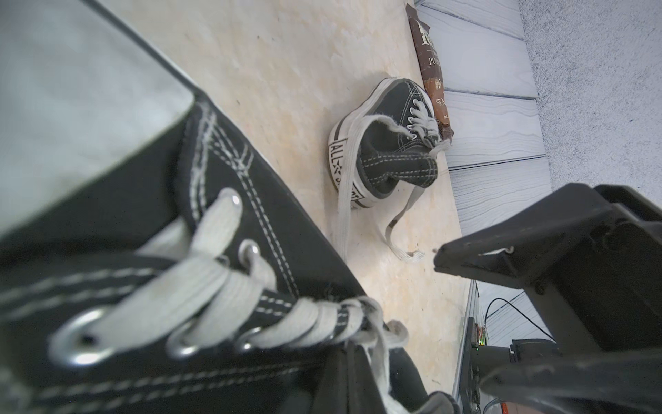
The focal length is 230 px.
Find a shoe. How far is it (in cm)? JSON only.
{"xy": [387, 135], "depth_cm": 17.2}
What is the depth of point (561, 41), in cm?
50.3
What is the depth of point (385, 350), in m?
0.095
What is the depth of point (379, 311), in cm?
10.3
